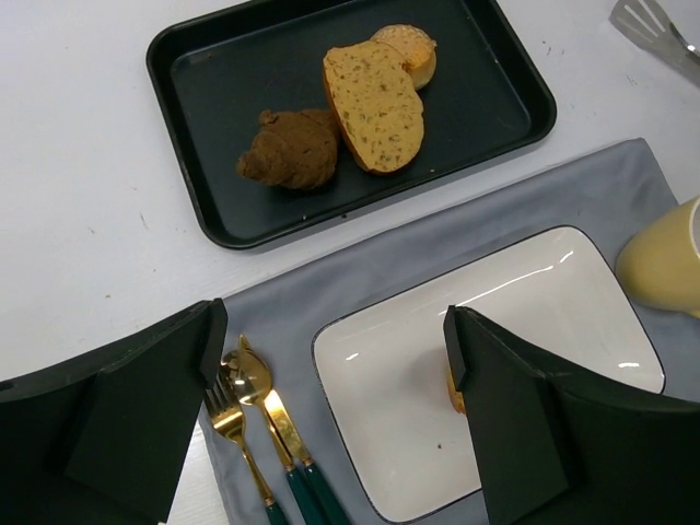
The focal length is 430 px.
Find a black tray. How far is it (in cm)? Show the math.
Pixel: (230, 65)
Opposite edges: (175, 149), (515, 35)
Apparent size = √((515 − 175)² + (149 − 35)²) = 359 px
Physical size ≈ 33.8 cm
Distance = focal length × physical size / apparent size = 430 × 33.8 / 359 = 40.5 cm
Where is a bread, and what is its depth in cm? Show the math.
Pixel: (375, 101)
Opposite edges: (353, 46), (402, 166)
Apparent size = √((402 − 353)² + (166 − 46)²) = 130 px
Physical size ≈ 11.0 cm
Distance = focal length × physical size / apparent size = 430 × 11.0 / 130 = 36.4 cm
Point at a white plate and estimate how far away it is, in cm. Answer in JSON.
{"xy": [548, 287], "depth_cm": 35.3}
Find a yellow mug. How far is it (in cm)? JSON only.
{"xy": [657, 268], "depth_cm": 31.8}
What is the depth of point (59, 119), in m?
0.407
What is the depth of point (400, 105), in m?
0.376
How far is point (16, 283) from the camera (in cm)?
36.8
